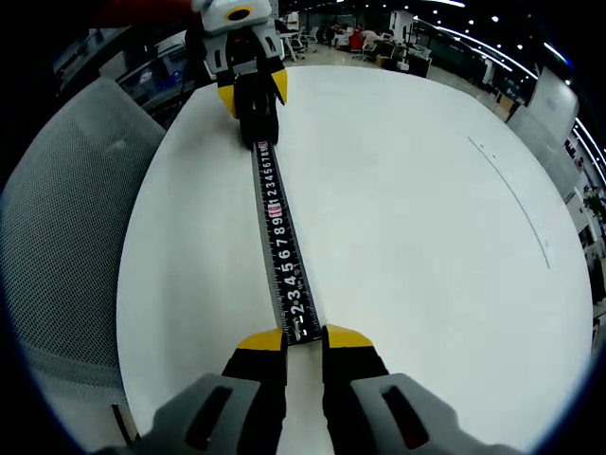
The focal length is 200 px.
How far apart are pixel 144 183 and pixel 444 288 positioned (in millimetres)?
375

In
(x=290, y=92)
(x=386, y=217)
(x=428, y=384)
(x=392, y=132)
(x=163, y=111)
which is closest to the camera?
(x=428, y=384)

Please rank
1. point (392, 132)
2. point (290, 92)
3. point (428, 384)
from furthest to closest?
point (290, 92) > point (392, 132) > point (428, 384)

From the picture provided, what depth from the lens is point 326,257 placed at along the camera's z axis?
0.15 metres

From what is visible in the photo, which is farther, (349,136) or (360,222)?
(349,136)

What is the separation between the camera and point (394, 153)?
8.72 inches

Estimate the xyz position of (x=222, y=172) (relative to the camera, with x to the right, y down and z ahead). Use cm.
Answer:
(-9.4, -6.9, 20.5)

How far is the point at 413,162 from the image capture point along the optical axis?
21.4 centimetres

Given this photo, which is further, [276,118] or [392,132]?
[392,132]

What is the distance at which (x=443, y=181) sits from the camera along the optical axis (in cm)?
20.0

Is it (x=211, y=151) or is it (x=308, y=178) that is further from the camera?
(x=211, y=151)

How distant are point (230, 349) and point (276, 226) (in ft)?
0.33

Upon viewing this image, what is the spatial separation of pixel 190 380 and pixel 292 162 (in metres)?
0.23

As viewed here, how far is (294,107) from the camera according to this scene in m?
0.28

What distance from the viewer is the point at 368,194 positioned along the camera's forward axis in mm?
185

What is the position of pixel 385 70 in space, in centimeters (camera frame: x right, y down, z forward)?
(27.9, -57.4, 48.3)

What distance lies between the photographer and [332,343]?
0.09 m

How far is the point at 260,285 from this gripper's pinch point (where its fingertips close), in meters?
0.05

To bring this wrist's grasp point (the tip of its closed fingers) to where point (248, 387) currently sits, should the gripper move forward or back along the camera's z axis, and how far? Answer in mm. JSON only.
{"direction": "back", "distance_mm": 71}

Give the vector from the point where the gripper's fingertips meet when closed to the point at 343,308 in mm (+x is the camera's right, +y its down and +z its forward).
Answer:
(22, -9, 9)

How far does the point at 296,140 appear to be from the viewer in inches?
9.06

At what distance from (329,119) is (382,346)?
28.5 cm

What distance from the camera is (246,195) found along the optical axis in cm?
18.7

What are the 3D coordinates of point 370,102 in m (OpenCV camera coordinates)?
(0.121, -0.246, 0.302)

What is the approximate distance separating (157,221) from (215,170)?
0.09 metres

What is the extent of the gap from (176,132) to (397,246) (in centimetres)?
38.6

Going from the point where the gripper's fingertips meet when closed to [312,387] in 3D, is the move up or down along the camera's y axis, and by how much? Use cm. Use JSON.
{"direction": "down", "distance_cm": 4.1}
